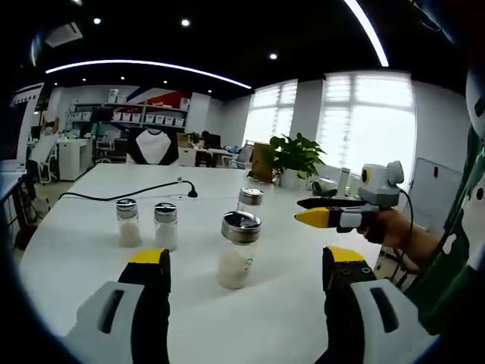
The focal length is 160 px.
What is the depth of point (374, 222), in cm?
17.4
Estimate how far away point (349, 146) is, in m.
2.033
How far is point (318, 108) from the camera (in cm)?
240.4
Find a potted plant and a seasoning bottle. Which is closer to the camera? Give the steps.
Potted plant: pixel (297, 155), depth: about 92.1 cm
Seasoning bottle: pixel (126, 208), depth: about 21.8 cm
Depths: 21.8 < 92.1
Closer: seasoning bottle
